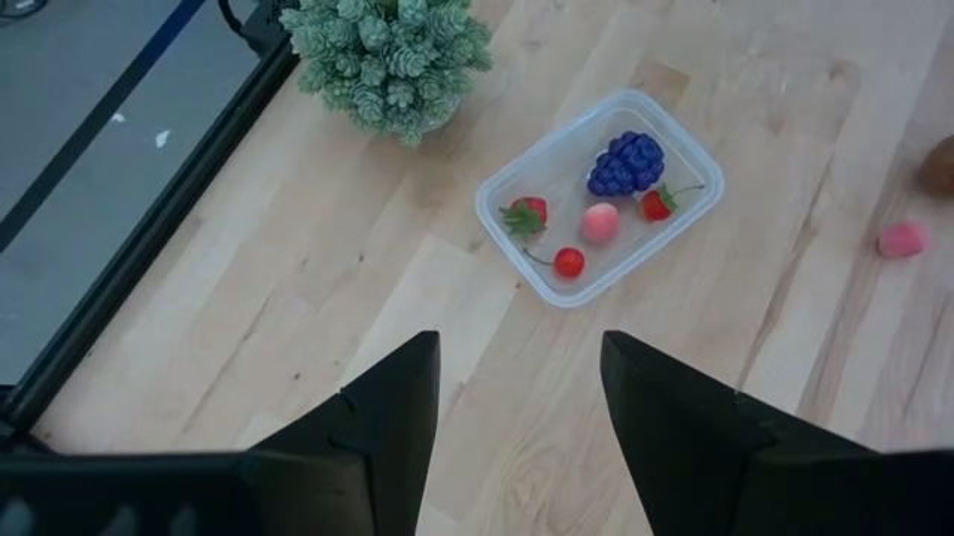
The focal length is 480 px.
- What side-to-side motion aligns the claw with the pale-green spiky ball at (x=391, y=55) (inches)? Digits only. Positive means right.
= -2.9
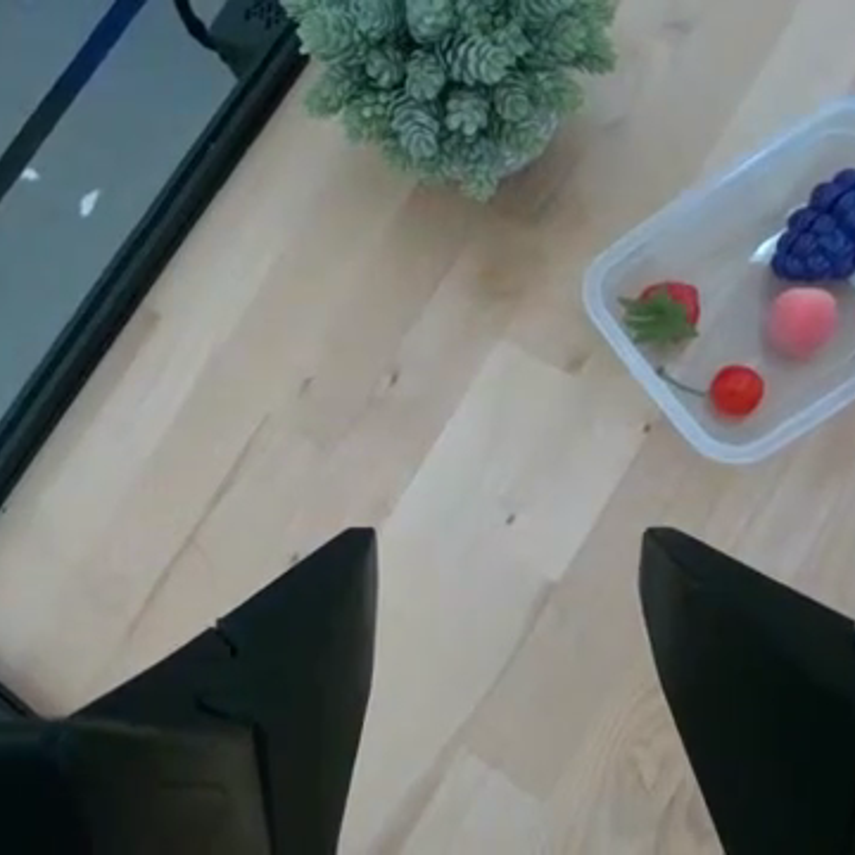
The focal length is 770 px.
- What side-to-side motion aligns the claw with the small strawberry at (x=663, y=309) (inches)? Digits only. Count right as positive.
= 3.8
